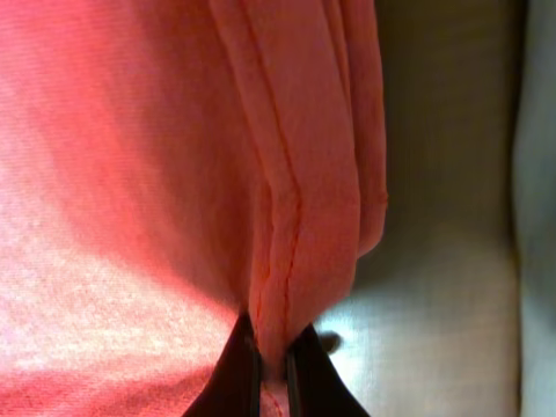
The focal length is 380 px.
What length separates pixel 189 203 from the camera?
3.16 inches

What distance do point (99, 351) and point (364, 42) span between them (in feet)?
0.319

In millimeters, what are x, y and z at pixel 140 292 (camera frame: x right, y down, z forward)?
(-33, 20, 89)

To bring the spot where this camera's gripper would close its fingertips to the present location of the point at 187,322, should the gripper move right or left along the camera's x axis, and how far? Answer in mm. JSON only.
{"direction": "left", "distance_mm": 21}

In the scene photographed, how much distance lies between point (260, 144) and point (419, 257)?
0.043m

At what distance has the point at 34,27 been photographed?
0.069 m

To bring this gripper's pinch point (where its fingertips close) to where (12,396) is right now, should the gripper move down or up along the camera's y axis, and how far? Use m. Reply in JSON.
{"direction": "down", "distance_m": 0.021}

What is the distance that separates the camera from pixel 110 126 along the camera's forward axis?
0.247ft

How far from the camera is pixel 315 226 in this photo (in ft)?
0.252

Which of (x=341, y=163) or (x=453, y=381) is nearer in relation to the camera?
(x=341, y=163)

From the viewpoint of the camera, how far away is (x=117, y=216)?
8.2 centimetres

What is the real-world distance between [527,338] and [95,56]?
4.26 inches

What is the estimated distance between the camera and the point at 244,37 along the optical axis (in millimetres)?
67

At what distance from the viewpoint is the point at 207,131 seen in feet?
0.246

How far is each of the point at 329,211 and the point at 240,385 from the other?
1.41 inches

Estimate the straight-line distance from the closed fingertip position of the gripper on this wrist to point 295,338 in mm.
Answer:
20

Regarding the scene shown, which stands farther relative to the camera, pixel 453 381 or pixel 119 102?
pixel 453 381

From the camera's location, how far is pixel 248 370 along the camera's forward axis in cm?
6.6

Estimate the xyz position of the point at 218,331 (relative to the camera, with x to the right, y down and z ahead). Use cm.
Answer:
(-1.5, 3.0, 9.2)

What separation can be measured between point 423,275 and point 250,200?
4.3 centimetres

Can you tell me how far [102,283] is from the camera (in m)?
0.089

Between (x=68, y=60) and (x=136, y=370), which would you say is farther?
(x=136, y=370)

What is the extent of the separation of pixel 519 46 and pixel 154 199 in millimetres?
74

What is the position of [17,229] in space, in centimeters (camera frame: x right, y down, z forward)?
(-6.1, 0.5, 8.6)

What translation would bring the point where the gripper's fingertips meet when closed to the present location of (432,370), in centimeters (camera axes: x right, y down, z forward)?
(4.2, 0.8, 0.3)
